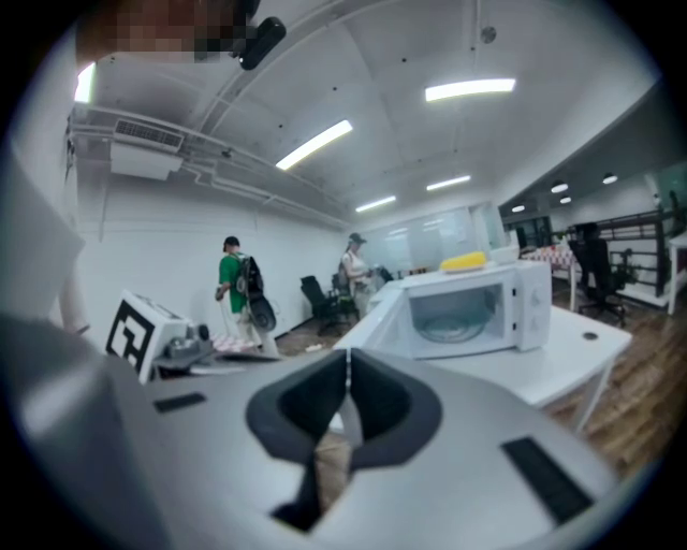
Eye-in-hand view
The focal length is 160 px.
Input: distance from camera to pixel (262,264) (m)?
Output: 3.03 m
Input: distance from camera to pixel (455,272) (m)?
Output: 0.48 m
Input: distance from camera to pixel (364,141) (m)?
Output: 2.95 m
Input: distance from camera to pixel (370,179) (m)?
Output: 4.73 m
Input: distance from camera to pixel (427,159) (m)?
Output: 3.85 m
Input: distance from camera to pixel (471,171) (m)?
Output: 3.97 m
Input: What's the distance to pixel (426,220) from the camera position (m)?
Output: 4.95 m
